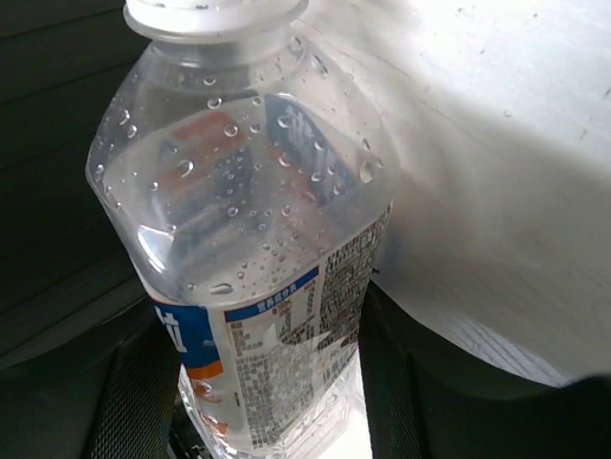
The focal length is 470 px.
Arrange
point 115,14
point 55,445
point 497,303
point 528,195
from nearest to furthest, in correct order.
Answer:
point 55,445, point 528,195, point 497,303, point 115,14

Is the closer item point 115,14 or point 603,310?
point 603,310

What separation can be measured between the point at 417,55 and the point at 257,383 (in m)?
0.079

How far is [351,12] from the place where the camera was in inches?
3.83

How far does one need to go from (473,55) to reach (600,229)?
0.035 meters

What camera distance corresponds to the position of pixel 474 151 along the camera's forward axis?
8.8cm

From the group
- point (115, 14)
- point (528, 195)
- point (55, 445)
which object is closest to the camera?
point (55, 445)

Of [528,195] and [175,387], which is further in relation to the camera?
[175,387]

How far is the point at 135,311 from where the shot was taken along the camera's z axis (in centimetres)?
10.8

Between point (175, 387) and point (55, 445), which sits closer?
point (55, 445)

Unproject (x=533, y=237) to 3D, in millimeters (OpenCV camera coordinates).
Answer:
(42, 2, 87)

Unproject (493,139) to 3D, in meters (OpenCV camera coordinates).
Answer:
(0.034, -0.016, 0.084)

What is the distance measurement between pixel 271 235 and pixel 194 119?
1.01 inches

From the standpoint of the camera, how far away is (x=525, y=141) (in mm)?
78

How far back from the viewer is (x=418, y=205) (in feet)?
0.359

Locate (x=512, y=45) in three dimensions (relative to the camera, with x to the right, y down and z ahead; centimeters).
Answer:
(3.2, -2.9, 7.3)

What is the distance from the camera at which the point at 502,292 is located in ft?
0.329

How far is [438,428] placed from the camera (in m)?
0.063

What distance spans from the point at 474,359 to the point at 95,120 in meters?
0.116

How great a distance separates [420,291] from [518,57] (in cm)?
6.9

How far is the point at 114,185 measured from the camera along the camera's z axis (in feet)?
0.281

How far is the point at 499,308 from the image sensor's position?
0.104 m
